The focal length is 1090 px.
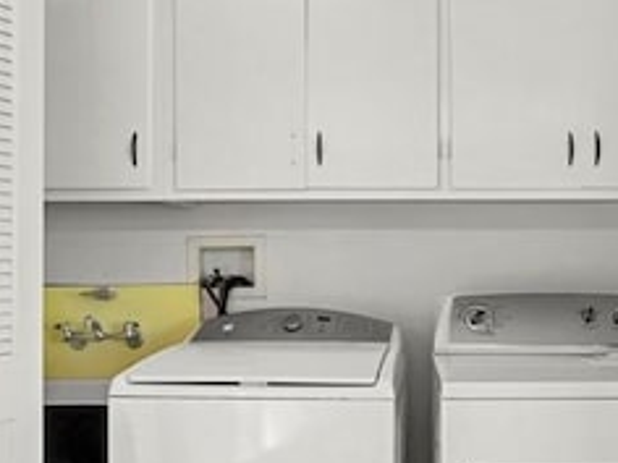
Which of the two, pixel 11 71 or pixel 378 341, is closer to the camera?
pixel 11 71

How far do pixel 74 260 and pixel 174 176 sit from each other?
572mm

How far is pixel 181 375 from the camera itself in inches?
96.7

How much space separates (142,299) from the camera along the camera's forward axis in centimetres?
336

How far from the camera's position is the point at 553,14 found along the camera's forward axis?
294 cm

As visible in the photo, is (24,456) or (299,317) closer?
(24,456)

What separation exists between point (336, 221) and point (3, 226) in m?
1.30

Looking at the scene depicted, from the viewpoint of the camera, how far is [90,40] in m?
2.95

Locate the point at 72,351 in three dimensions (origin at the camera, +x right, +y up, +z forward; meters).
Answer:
(-0.71, -0.36, 3.37)

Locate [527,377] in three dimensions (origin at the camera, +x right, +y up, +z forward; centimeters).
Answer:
(49, -33, 242)

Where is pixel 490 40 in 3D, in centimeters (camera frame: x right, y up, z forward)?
(50, 52, 296)

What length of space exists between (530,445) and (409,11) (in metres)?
1.26

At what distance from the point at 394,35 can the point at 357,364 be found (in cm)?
96

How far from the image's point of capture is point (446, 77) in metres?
2.98

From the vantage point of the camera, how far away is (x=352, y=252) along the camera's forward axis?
3346 millimetres

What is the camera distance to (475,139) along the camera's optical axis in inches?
117

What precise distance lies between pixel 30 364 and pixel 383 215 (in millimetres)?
1326

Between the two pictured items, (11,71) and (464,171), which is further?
(464,171)

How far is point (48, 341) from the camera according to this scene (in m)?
3.38

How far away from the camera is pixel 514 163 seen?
2.96 m

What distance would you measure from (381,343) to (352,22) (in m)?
0.89
